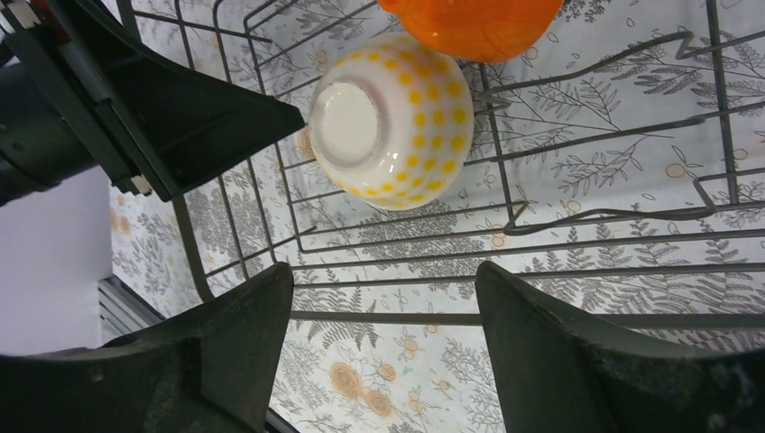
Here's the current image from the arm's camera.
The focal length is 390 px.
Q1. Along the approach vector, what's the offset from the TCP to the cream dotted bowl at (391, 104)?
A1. approx. 108mm

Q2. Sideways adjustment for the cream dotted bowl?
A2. right 4mm

